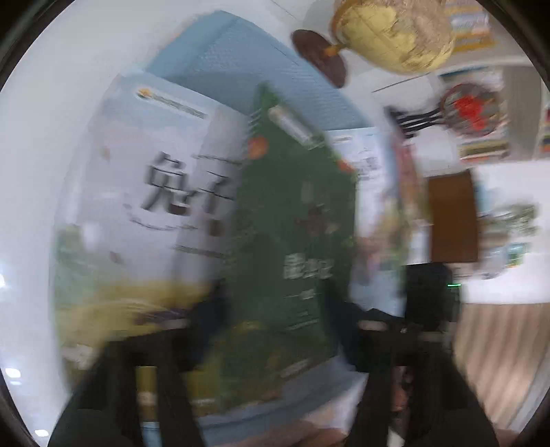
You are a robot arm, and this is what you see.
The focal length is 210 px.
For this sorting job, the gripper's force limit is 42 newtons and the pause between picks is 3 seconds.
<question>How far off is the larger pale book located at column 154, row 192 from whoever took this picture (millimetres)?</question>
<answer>approximately 121 mm</answer>
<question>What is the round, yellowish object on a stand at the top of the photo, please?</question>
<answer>A globe</answer>
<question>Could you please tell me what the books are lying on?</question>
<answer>A blue mat on a white desk</answer>
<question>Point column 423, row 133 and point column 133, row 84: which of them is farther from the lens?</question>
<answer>point column 423, row 133</answer>
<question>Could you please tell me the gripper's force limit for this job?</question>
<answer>The gripper's force limit is 42 newtons.</answer>
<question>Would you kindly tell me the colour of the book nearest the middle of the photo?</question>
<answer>Dark green</answer>
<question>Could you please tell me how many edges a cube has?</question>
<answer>Twelve edges</answer>
